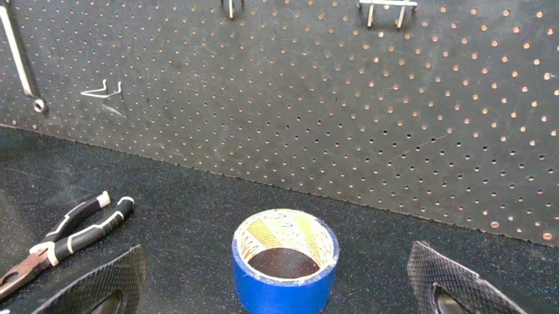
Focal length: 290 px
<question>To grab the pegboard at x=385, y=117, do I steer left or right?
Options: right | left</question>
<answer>right</answer>
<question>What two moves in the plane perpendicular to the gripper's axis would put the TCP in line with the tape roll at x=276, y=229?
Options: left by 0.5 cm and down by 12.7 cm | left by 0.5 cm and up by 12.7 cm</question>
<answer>left by 0.5 cm and down by 12.7 cm</answer>
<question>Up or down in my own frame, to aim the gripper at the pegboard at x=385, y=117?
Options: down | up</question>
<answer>down</answer>
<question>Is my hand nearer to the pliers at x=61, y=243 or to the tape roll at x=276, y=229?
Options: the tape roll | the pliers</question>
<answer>the tape roll</answer>
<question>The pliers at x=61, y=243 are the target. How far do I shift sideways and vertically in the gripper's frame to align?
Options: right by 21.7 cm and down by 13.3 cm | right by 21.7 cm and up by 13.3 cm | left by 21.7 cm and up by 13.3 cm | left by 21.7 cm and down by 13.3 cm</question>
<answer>left by 21.7 cm and down by 13.3 cm</answer>
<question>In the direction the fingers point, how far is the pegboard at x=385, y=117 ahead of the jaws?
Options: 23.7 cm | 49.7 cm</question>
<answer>23.7 cm</answer>
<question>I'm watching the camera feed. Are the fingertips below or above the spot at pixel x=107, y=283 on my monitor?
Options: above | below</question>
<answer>above</answer>
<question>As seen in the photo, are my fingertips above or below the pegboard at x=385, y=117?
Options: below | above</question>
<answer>below</answer>
